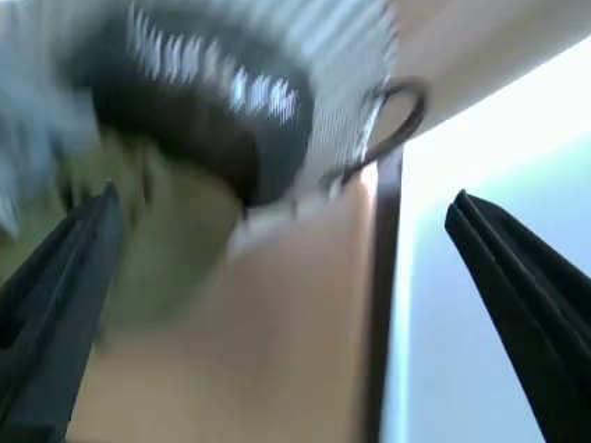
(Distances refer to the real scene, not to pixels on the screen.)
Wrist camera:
> How much is the distance from the spot at (449, 343) to the spot at (434, 205)? Roughly is fine. Write numbers in words.
twenty-eight centimetres
> The spot at (434, 205) vs the spot at (449, 343): is the first one farther from the camera? Return a boolean.
true
> Is the spot at (243, 371) located more distant from the camera compared to the spot at (450, 100)? Return a boolean.
false
> Is the spot at (364, 332) further away from the camera than the spot at (218, 374)? Return a boolean.
true
> In this picture, how far from the camera is the spot at (467, 323)? Roughly is fine. Write numbers in words.
eighty centimetres
